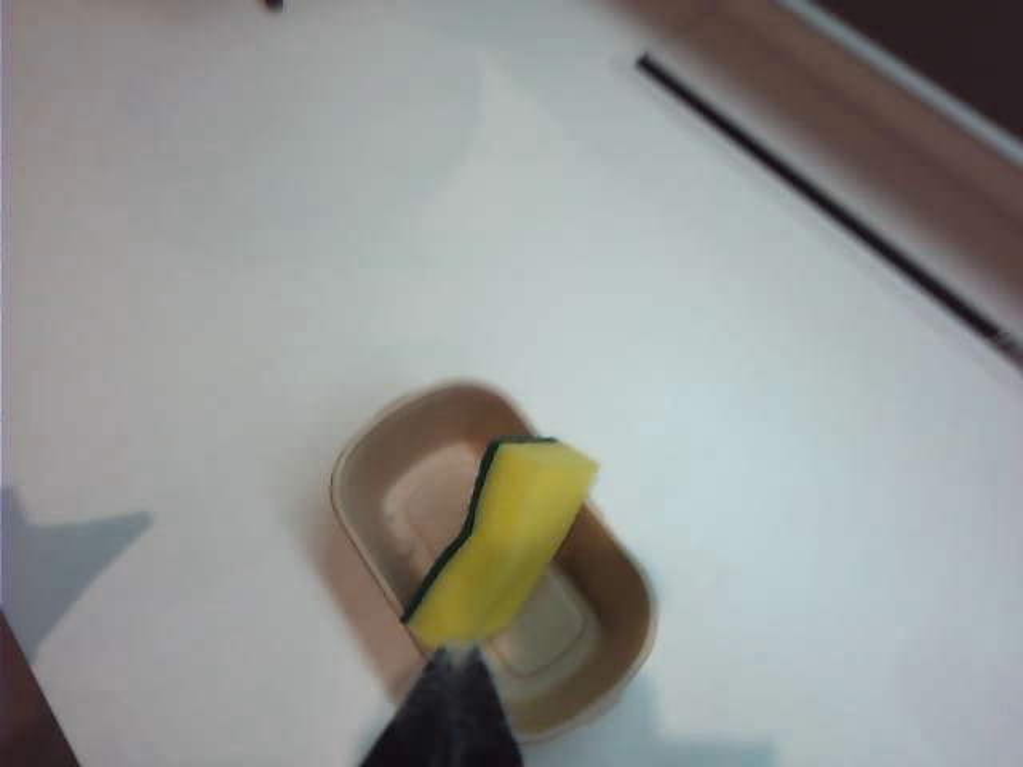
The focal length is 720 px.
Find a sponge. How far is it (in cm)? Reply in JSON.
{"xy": [531, 480], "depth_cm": 32.2}
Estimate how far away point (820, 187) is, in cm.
51.2
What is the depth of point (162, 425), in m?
0.462
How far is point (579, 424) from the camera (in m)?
0.448
